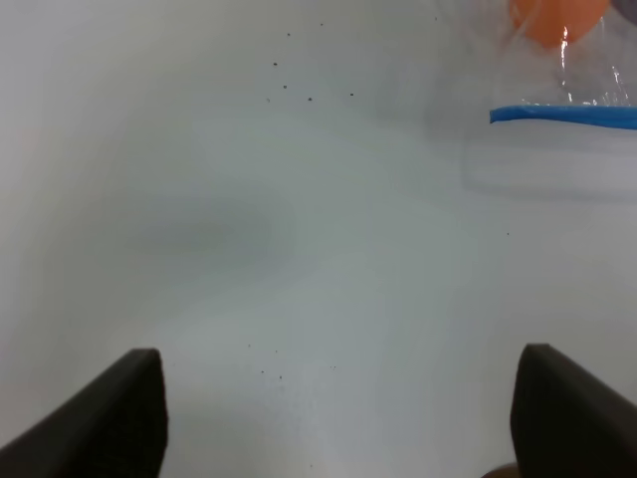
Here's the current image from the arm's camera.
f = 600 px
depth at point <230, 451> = 0.319 metres.
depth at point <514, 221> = 0.401 metres.
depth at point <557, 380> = 0.104 metres.
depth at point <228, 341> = 0.350 metres.
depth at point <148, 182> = 0.400 metres.
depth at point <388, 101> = 0.438 metres.
